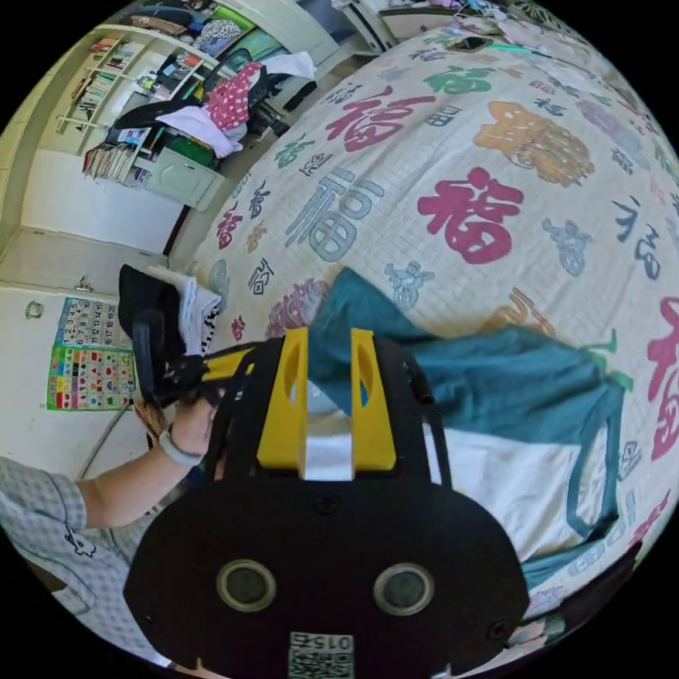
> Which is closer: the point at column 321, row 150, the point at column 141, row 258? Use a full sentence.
Between the point at column 321, row 150 and the point at column 141, row 258, the one closer to the camera is the point at column 321, row 150.
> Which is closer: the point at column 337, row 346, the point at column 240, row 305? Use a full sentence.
Between the point at column 337, row 346 and the point at column 240, row 305, the one closer to the camera is the point at column 337, row 346.
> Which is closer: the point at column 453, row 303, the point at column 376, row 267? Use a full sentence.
Between the point at column 453, row 303 and the point at column 376, row 267, the one closer to the camera is the point at column 453, row 303.
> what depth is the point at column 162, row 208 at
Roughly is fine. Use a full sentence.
The point at column 162, row 208 has a depth from the camera of 142 centimeters.
